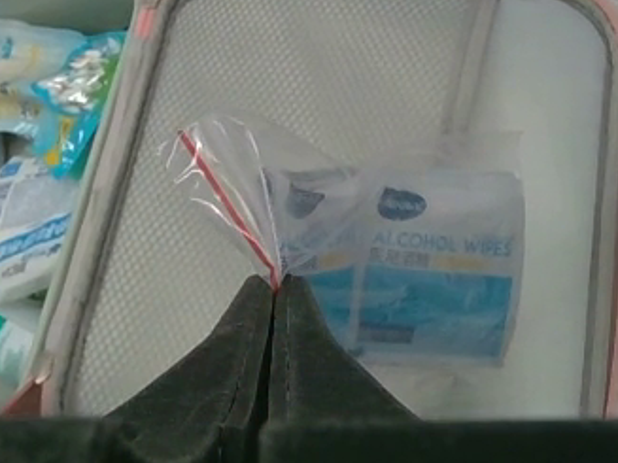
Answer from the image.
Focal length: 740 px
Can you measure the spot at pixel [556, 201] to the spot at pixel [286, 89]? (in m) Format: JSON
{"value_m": 0.130}
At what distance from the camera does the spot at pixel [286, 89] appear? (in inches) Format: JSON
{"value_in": 13.4}
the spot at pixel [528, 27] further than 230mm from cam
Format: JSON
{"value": true}
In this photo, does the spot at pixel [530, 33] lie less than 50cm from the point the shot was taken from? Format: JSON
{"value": true}
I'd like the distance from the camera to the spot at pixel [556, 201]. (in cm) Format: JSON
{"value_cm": 32.0}
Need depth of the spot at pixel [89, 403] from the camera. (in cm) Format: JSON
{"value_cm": 30.6}
